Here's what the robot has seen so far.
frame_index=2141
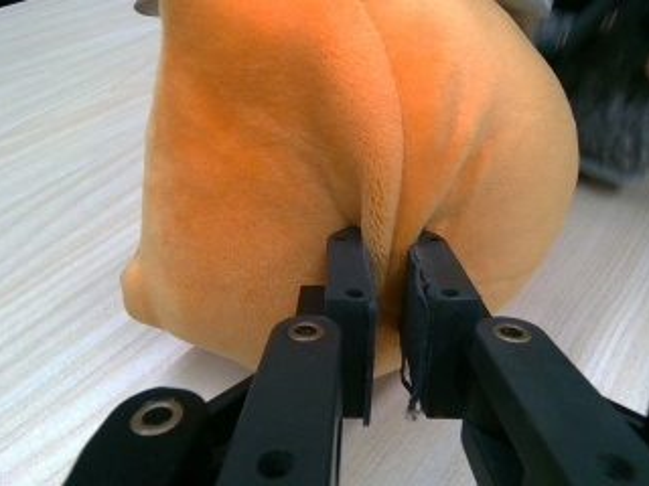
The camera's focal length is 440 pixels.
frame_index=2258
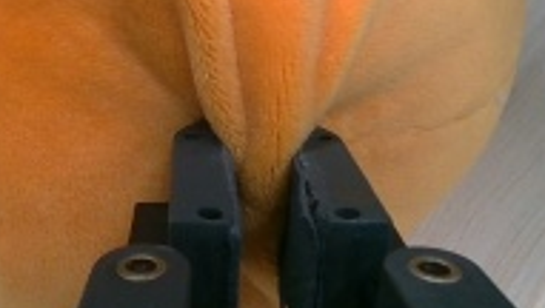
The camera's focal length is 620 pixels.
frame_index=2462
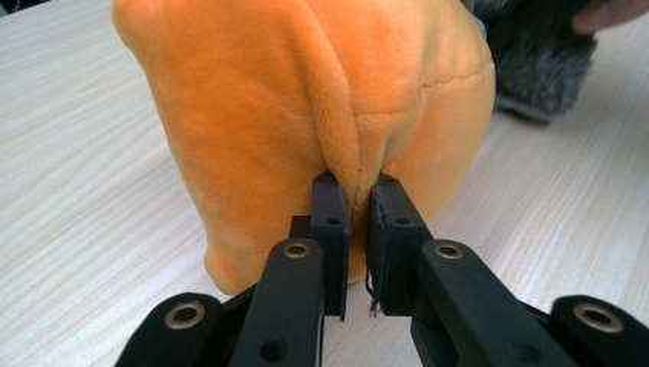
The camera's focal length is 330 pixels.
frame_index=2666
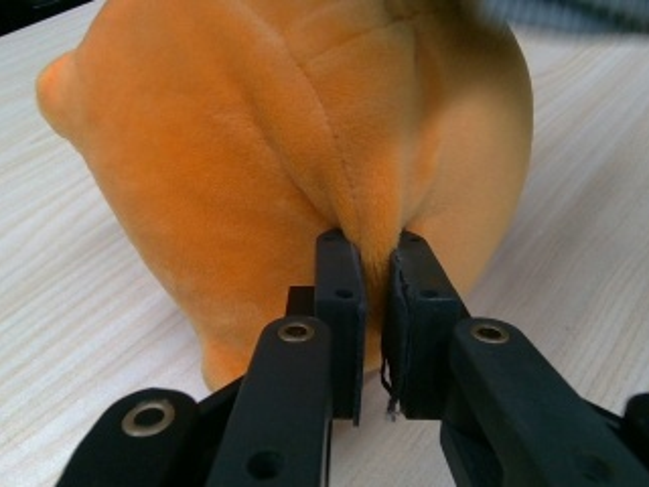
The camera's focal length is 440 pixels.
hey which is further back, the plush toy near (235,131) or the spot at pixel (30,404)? the spot at pixel (30,404)
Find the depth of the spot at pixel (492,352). 66 mm
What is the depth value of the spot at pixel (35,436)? 139 mm
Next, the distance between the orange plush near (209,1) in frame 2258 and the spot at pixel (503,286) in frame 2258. 127 mm
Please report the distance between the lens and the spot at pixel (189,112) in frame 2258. 100 mm
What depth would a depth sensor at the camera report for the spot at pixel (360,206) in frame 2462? 99 mm
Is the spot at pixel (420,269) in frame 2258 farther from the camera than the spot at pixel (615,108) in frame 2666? no
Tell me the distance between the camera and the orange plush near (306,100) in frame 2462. 91 mm
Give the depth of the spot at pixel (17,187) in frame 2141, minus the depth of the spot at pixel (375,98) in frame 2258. 108 mm
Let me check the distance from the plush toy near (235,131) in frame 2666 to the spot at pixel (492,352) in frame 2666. 67 mm
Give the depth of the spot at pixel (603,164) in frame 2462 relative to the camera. 188 mm
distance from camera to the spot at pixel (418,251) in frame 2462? 79 mm
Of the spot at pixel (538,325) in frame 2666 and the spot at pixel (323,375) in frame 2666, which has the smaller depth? the spot at pixel (323,375) in frame 2666
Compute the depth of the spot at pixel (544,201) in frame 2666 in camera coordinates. 187 mm
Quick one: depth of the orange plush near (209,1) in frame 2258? 87 mm
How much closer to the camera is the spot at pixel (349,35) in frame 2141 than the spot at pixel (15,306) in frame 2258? 29 mm
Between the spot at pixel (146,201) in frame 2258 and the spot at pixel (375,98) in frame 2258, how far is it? 43 mm
